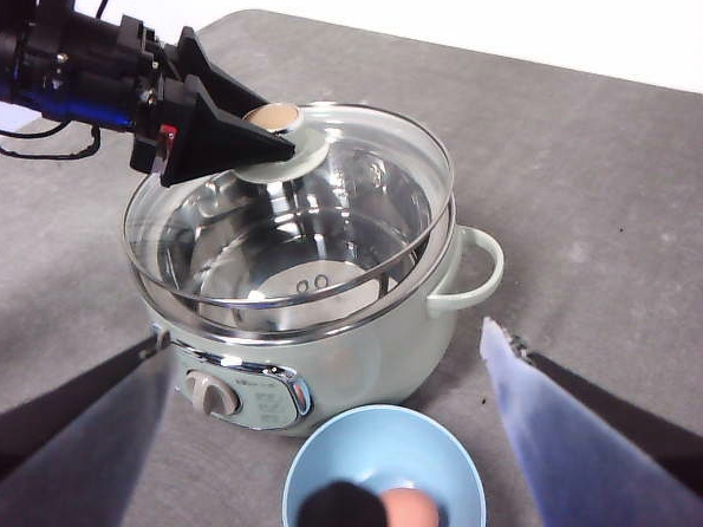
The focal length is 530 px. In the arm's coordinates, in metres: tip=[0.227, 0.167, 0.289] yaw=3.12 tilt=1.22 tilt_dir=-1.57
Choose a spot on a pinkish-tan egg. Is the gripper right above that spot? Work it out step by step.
Pinkish-tan egg: at (409, 508)
Spot straight below the gripper: below the picture
Gap right in the picture ≈ 0.033 m
Gap up in the picture ≈ 0.063 m
Picture right, in the arm's axes = (cos(yaw), sin(yaw)) = (cos(3.12), sin(3.12)) = (-1.000, 0.022)
Picture up, in the arm's axes = (-sin(yaw), cos(yaw)) = (-0.022, -1.000)
Move = gap right * picture right + gap up * picture up = 0.033 * (-1.000, 0.022) + 0.063 * (-0.022, -1.000) = (-0.034, -0.062) m
Target = tip + move = (0.227, 0.167) + (-0.034, -0.062) = (0.193, 0.105) m
Length of the move = sqrt((-0.034)^2 + (-0.062)^2) = 0.071 m
Lined up (within 0.02 m)? 0.071 >= 0.02, so no
